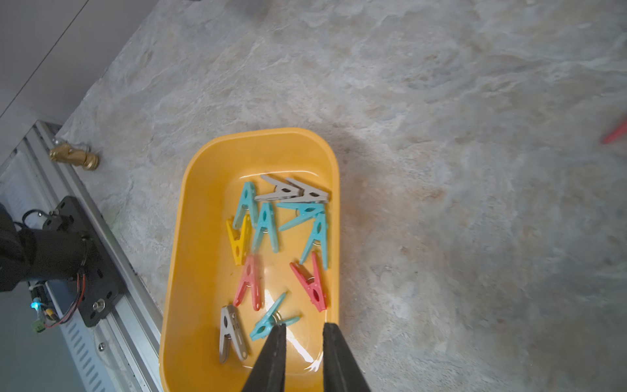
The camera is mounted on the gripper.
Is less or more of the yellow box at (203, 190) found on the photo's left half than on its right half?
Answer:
more
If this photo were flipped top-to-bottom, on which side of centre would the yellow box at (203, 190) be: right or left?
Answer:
left
